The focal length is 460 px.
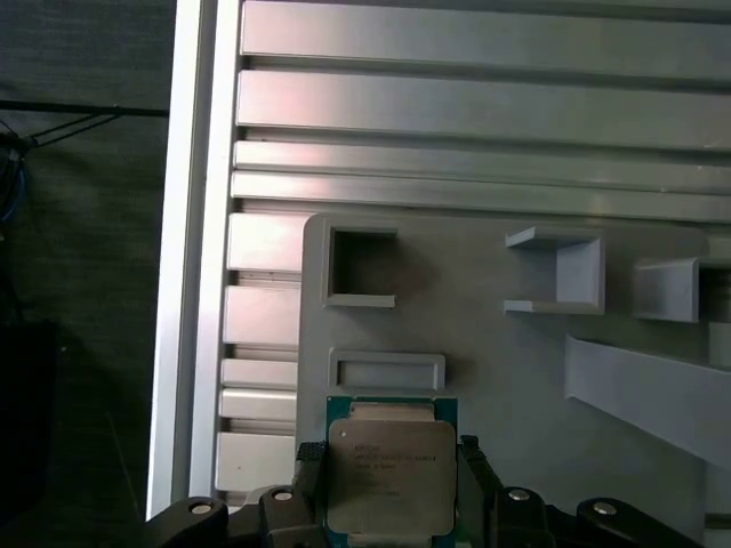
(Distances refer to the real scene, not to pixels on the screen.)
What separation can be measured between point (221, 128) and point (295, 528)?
21.6cm

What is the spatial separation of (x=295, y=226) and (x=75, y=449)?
1.150 meters

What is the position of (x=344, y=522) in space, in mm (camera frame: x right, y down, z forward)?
(-6, 80, 149)

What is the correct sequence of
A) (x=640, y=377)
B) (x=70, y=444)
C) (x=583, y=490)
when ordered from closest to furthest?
(x=640, y=377) → (x=583, y=490) → (x=70, y=444)

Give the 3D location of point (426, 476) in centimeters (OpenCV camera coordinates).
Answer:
(2.1, 6.5, 14.9)

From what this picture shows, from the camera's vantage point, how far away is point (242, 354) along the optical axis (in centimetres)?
24.9

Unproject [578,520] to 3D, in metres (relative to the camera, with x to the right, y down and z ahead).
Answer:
(0.051, 0.057, 0.107)

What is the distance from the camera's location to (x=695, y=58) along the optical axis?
0.816 feet

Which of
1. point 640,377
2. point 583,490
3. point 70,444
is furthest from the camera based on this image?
point 70,444

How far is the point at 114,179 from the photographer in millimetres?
1118

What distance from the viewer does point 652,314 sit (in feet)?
0.741

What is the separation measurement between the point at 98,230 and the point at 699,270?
1220 mm

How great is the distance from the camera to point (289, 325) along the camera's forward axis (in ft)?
0.807

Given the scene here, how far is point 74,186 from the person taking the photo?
1118mm

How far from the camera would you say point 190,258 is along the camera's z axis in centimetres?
24.8

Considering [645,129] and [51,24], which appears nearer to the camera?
[645,129]

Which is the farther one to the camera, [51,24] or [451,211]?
[51,24]

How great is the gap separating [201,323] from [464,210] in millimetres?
156

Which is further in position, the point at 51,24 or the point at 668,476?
the point at 51,24

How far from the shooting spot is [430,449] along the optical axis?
0.493 feet

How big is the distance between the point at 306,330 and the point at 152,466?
0.373 ft

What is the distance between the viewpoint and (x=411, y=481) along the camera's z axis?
0.149 meters

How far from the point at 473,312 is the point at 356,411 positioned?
106 millimetres
